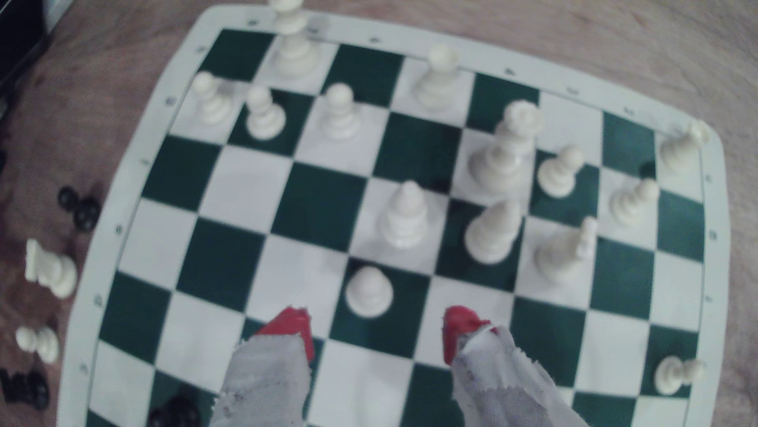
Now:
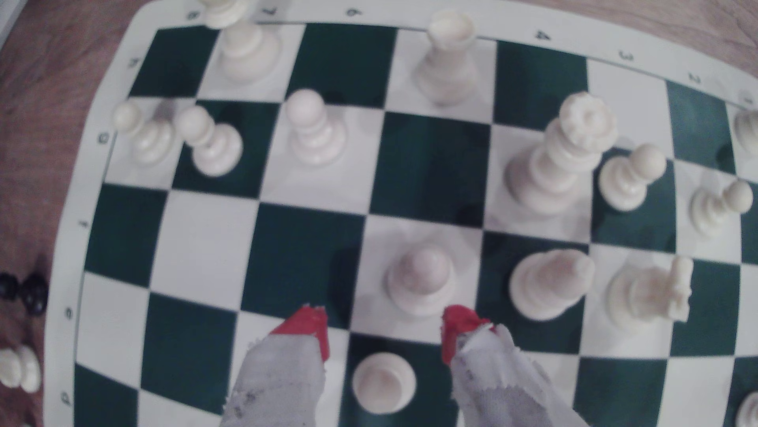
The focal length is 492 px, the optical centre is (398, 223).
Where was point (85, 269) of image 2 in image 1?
[142, 197]
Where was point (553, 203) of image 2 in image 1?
[500, 182]
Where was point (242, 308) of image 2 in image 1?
[271, 232]
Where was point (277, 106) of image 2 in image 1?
[314, 98]
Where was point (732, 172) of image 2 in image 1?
[653, 183]
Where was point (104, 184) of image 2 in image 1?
[168, 135]
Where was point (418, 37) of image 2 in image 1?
[419, 64]
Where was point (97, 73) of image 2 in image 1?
[166, 52]
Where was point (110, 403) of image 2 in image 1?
[142, 302]
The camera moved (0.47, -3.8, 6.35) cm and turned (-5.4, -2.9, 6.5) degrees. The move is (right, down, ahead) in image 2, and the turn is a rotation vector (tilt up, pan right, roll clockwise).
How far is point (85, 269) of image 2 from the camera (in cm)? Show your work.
Same point in image 1: (142, 197)
Lens distortion: too large to triangulate
Depth ≈ 15.4 cm
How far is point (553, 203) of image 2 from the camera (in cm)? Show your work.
Same point in image 1: (500, 182)
Lens distortion: too large to triangulate
Depth ≈ 14.9 cm
